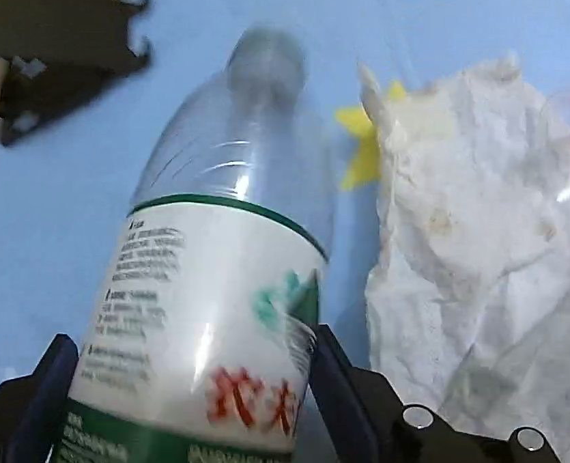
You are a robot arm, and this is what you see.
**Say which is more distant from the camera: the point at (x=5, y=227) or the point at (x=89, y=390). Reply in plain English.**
The point at (x=5, y=227) is farther.

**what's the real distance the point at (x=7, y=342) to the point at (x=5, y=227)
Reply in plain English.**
Best guess: 77 mm.

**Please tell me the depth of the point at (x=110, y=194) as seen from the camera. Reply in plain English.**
Roughly 200 mm from the viewpoint.

